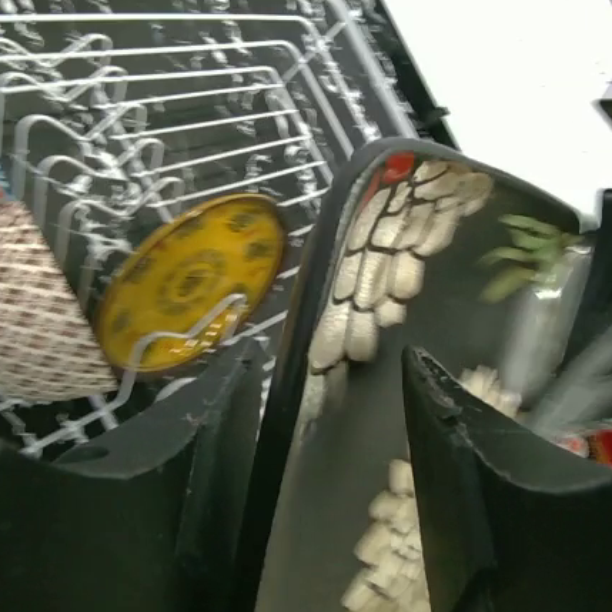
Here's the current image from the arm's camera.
TCP to the rack at pixel <131, 99> along tool axis: 345mm
the yellow plate at pixel <220, 251> depth: 367mm
the yellow plate at pixel <220, 251> left-right relation to gripper: Left
